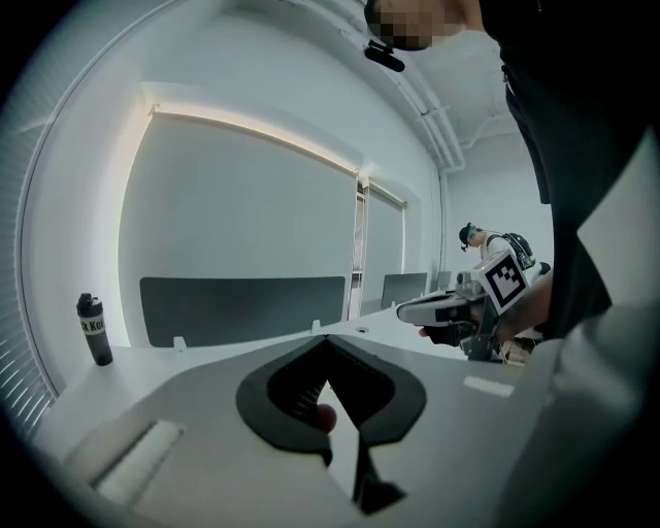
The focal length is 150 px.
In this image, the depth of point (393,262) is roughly 137.2 centimetres.
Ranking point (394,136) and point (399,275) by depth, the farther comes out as point (394,136).
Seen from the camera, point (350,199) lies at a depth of 101.3 centimetres.
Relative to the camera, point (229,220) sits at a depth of 60.2 centimetres.
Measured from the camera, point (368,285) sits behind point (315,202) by 31.1 centimetres.
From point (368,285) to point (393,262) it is 39.9 centimetres.
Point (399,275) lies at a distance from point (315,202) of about 74.8 centimetres.
